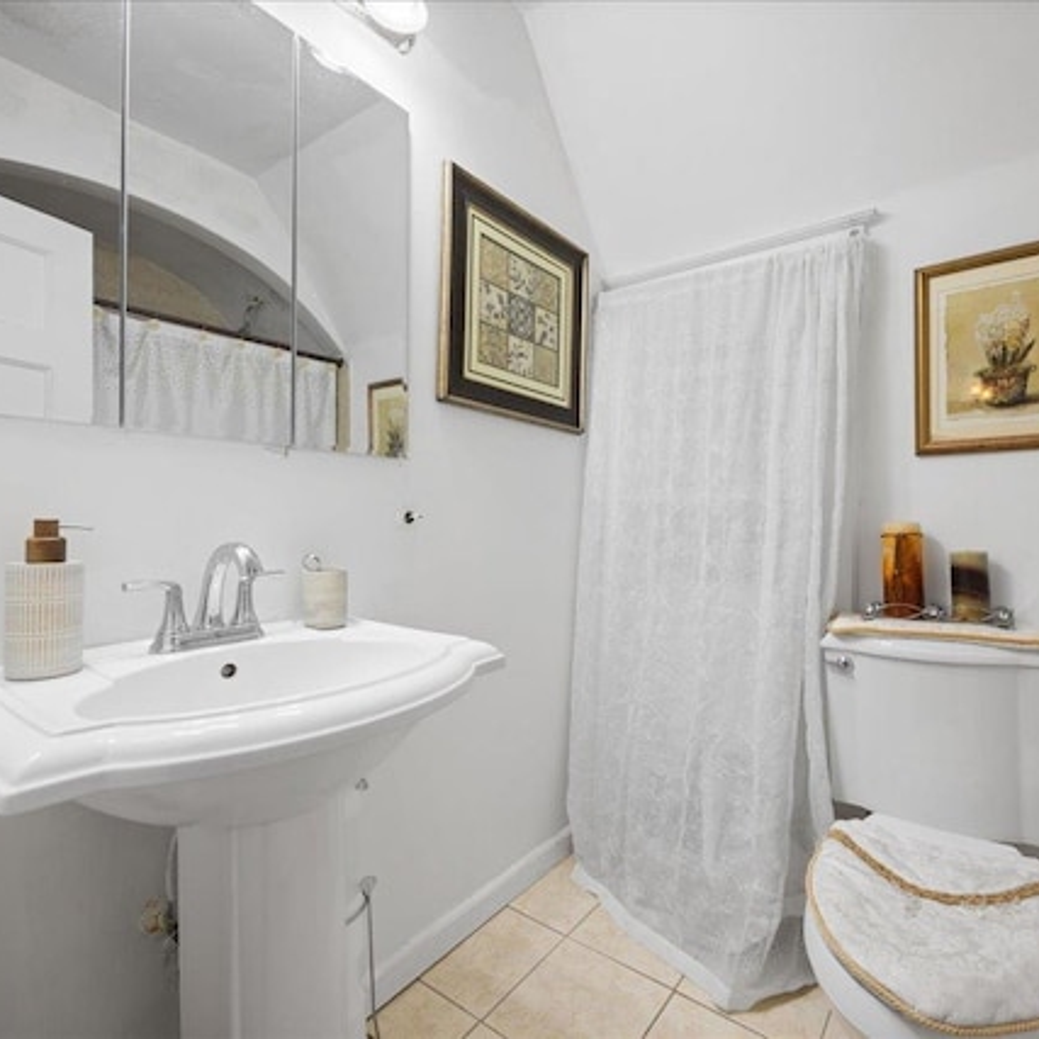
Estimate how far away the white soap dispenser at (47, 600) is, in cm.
74.7
